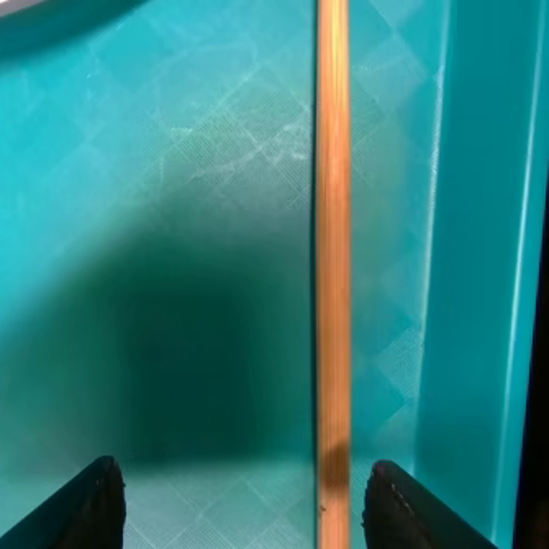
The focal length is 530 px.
Q1. From where the fingers are now, what move reaches the chopstick at (333, 246)? Give all three directions.
A1. 1.9 centimeters right, then 3.3 centimeters up, then 3.6 centimeters forward

